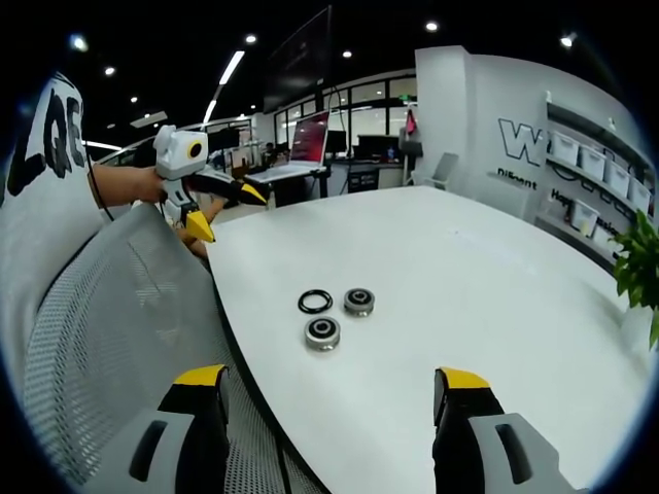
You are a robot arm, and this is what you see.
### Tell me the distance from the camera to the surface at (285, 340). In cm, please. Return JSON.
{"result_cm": 25.1}

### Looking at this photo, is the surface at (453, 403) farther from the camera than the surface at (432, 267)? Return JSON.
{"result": false}

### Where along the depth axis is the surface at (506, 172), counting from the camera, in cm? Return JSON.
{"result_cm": 159.4}

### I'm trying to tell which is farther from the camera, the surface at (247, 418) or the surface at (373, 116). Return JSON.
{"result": "surface at (373, 116)"}

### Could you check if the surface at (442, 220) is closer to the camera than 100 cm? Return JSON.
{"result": true}

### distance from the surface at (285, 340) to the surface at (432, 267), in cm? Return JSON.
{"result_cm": 30.6}

